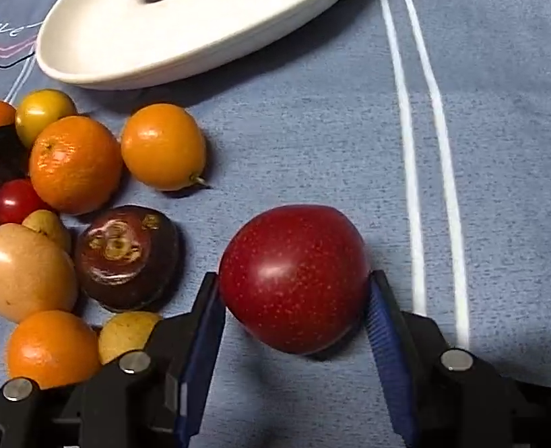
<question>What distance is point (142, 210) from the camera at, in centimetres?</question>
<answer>Estimated at 15.3 cm.</answer>
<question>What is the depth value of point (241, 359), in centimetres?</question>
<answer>The camera is 13.2 cm from point (241, 359).</answer>
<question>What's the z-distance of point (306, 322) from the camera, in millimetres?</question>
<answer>Its depth is about 104 mm.</answer>
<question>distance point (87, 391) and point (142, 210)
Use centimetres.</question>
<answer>I'd say 9.3 cm.</answer>
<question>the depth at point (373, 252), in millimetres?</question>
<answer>About 135 mm.</answer>
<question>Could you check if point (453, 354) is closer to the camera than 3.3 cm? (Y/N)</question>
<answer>N.</answer>
